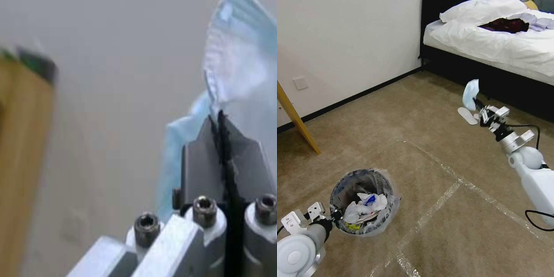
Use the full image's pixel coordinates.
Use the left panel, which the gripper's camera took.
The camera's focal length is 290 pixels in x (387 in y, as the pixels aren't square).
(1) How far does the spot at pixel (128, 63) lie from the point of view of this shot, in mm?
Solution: Roughly 1477 millimetres
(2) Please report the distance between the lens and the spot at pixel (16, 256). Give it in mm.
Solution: Roughly 1349 millimetres
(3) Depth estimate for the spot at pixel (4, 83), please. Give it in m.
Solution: Roughly 0.982 metres
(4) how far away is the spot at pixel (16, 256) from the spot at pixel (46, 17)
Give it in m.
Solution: Roughly 0.840 metres
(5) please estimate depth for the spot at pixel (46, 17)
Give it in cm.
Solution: Roughly 148.6 centimetres
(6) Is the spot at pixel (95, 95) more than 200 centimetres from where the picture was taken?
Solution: No
